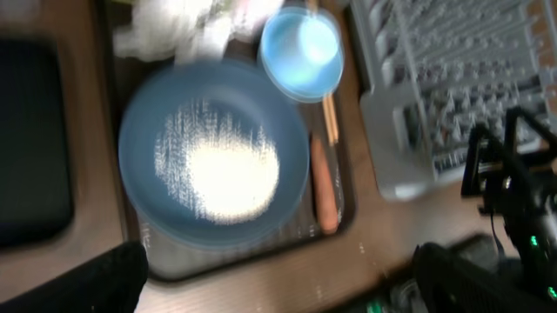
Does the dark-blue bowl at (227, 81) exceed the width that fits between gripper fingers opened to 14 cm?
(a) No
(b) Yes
b
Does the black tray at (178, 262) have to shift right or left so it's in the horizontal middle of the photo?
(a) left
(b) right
b
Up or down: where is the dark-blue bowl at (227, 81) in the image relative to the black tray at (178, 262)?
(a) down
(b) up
b
